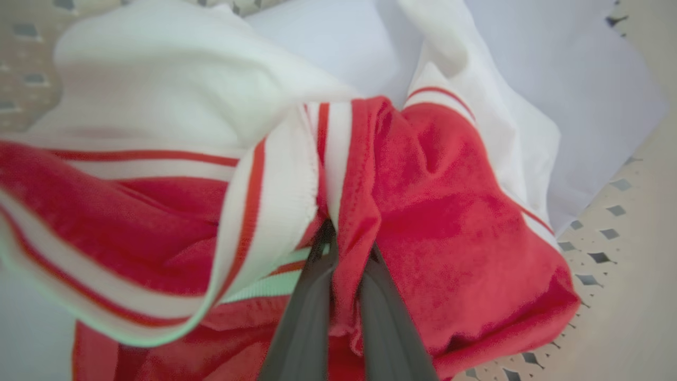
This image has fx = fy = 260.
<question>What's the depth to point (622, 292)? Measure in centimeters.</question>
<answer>About 10.3 cm.</answer>
